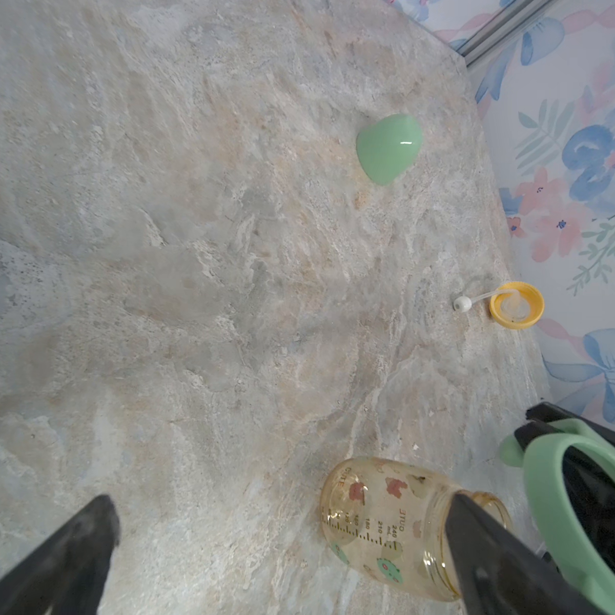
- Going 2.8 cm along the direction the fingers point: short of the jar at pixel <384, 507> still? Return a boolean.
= True
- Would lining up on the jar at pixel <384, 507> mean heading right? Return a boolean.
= True
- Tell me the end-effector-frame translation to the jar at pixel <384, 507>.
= Right: 5.9 cm, down: 9.8 cm, forward: 6.9 cm
